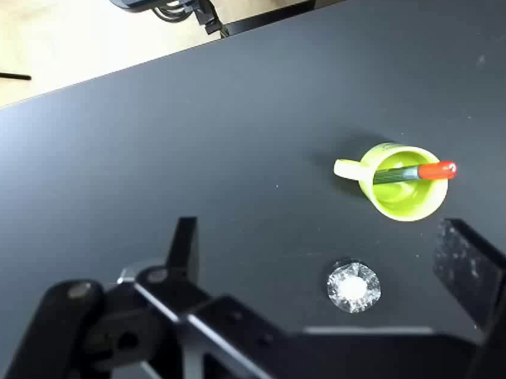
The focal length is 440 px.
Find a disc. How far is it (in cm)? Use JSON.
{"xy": [354, 287], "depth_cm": 61.2}
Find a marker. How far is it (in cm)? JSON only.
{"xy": [415, 173], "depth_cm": 51.0}
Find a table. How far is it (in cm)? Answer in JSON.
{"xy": [119, 168], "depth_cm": 64.5}
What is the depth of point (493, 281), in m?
0.126
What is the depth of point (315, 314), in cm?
64.3
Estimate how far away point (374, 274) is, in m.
0.604
